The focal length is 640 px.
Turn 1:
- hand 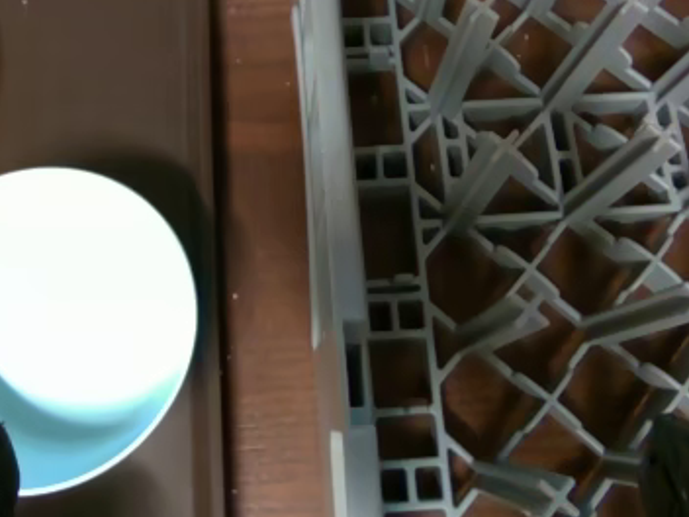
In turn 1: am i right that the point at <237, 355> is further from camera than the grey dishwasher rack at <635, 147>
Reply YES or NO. YES
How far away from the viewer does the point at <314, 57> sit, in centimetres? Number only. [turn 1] 20.6
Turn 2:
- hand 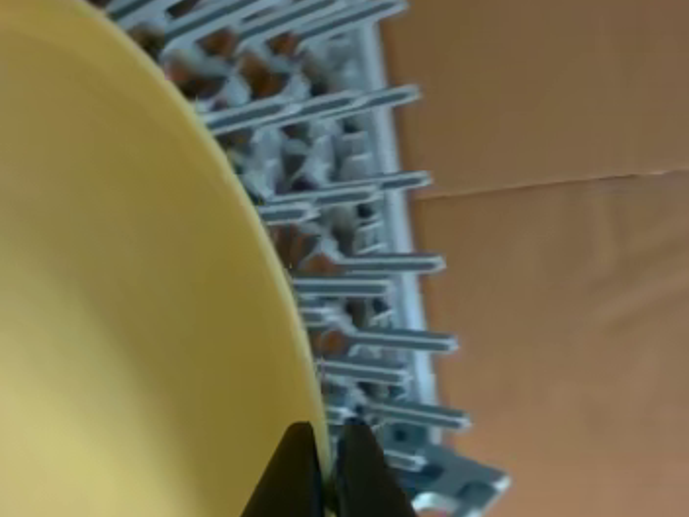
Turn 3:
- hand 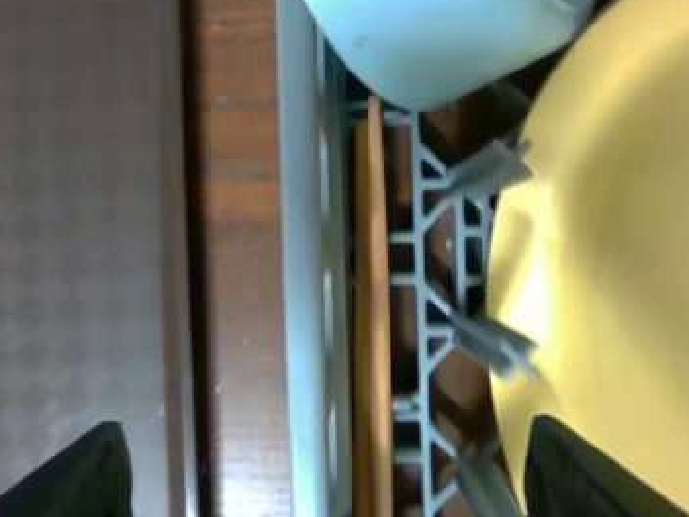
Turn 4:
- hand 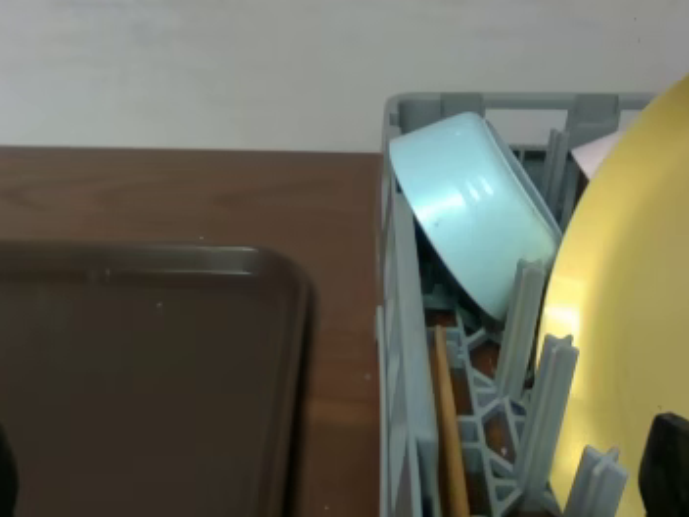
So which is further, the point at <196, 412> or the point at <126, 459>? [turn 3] point at <196, 412>
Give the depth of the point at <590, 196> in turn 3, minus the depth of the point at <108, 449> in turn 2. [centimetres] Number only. 5.7
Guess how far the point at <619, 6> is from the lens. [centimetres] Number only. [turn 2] 40.9
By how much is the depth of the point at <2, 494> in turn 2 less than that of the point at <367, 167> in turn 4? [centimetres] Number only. 44.1
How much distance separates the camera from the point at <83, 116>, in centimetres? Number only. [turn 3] 25.6
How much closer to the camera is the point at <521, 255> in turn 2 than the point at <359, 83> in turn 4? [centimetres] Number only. 8.7
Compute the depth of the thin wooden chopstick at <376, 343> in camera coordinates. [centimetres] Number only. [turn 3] 22.8
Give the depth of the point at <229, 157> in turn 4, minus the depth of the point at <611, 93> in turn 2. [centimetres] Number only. 18.4
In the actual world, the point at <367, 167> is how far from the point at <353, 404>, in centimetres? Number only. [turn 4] 29.8
